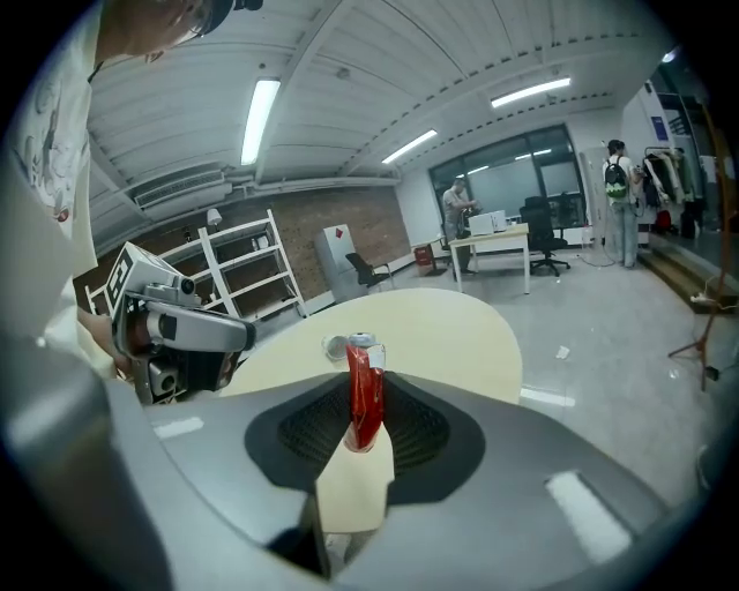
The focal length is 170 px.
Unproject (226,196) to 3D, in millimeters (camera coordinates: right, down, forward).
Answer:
(-2291, -1514, 2122)

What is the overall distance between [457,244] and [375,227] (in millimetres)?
2666

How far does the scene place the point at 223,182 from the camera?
5.914 feet

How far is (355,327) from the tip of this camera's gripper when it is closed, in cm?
57.6

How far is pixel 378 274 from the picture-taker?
305.3 centimetres

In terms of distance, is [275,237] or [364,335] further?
[275,237]

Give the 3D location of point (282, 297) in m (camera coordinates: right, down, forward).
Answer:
(-1.568, 0.095, 2.912)

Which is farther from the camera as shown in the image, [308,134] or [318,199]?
[318,199]

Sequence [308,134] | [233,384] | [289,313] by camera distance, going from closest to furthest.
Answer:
[233,384] → [308,134] → [289,313]

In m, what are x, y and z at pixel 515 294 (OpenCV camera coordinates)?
(1.713, 0.037, 1.738)

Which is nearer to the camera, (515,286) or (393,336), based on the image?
(393,336)

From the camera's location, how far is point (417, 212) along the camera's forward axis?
4.63 metres

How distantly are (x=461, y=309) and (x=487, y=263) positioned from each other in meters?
3.28

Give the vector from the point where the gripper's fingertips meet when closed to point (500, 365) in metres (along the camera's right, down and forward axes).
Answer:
(0.267, 0.095, 0.184)

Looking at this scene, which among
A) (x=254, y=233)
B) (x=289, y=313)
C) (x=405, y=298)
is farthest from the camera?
(x=289, y=313)

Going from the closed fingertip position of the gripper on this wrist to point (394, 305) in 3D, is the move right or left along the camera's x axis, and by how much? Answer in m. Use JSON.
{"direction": "right", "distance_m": 0.109}

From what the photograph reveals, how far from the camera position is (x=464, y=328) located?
44.8 cm

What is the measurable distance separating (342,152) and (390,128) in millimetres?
986

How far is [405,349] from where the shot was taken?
457 mm

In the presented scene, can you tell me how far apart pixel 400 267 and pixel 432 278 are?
166.9cm

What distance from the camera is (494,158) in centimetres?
282.5

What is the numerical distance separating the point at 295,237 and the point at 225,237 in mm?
1255

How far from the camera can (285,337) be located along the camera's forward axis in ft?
2.48

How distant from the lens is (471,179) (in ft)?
11.21

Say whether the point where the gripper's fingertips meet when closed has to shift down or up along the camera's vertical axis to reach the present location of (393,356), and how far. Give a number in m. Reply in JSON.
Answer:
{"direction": "down", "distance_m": 0.116}

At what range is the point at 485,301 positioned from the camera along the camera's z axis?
6.125ft

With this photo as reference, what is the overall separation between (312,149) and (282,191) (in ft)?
2.88
